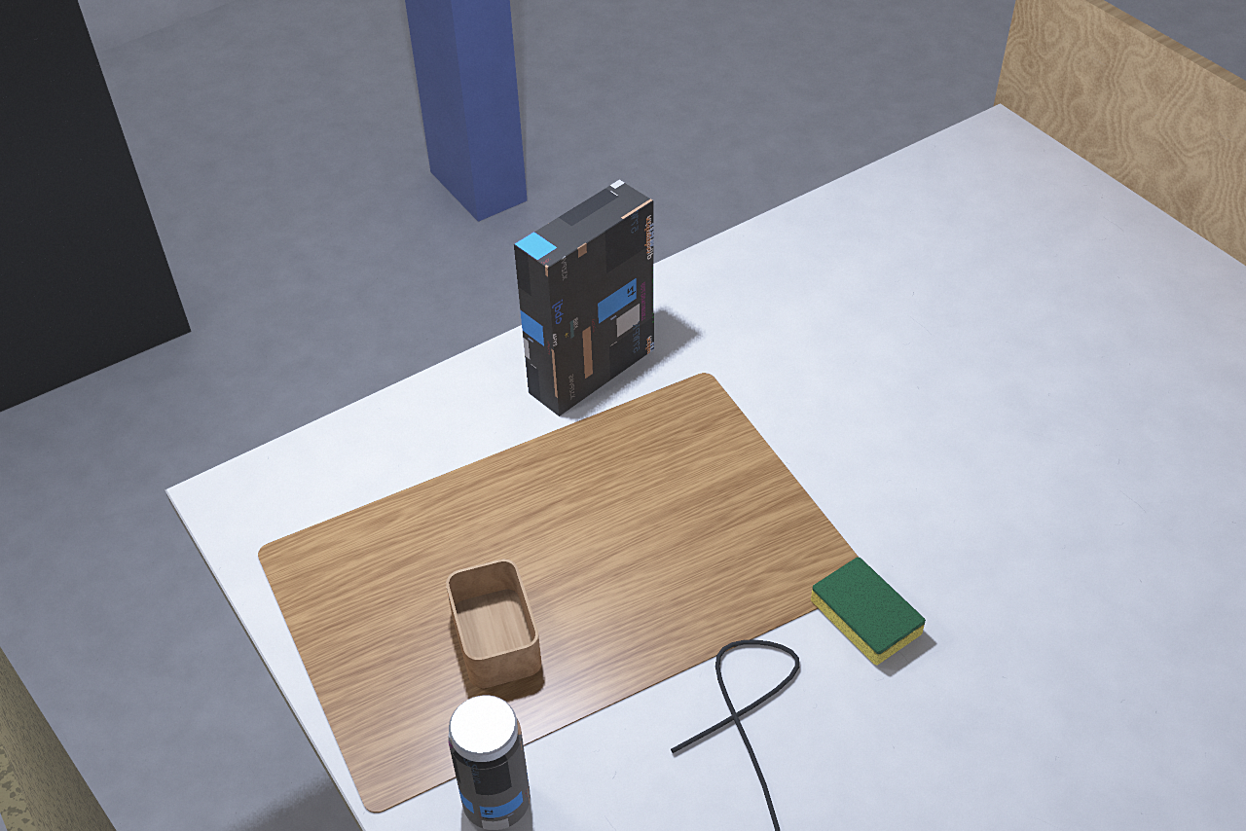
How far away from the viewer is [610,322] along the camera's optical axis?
5.305 feet

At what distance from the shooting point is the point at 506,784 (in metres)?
1.230

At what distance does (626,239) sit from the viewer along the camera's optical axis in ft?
5.085

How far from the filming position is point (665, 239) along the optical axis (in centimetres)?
326.3

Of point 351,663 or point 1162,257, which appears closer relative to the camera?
point 351,663

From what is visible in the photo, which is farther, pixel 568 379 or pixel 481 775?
pixel 568 379

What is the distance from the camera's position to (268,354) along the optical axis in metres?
3.024

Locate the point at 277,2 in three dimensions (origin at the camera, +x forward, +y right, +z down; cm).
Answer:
(402.0, -100.8, -120.6)

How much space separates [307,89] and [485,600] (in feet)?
8.525

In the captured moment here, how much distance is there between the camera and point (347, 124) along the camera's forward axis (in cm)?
360.4

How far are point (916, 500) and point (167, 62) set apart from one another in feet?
9.744

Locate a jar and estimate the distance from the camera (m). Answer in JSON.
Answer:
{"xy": [489, 762], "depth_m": 1.198}

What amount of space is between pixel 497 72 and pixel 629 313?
1598mm

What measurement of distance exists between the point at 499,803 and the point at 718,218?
225.1 centimetres

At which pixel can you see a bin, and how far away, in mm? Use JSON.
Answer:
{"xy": [494, 623], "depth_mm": 1441}

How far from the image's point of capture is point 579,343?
1593 millimetres

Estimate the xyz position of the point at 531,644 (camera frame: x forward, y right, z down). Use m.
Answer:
(1.363, -0.090, 0.227)

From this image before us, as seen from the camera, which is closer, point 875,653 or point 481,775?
point 481,775

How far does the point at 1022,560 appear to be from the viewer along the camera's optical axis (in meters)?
1.490
